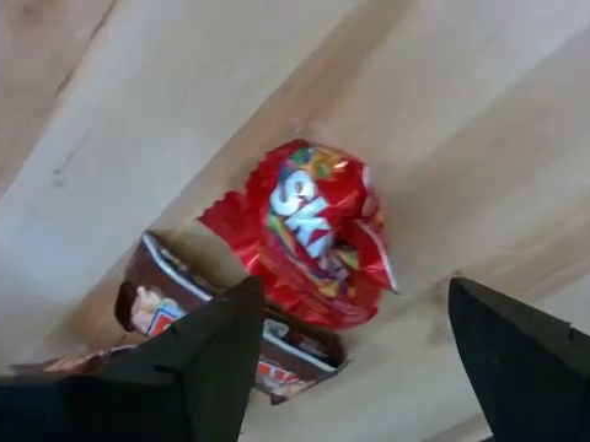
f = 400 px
Would shifting the gripper to the right, as the camera sees it, shrink its sideways misalignment with the dark brown bar seen at [177, 287]? no
Suppose someone mistakenly exchanged the positions of the dark brown bar seen at [177, 287] and the crumpled red packet seen at [312, 233]. Would the crumpled red packet seen at [312, 233] end up on the right or left of the dark brown bar seen at [177, 287] from this camera's view? left
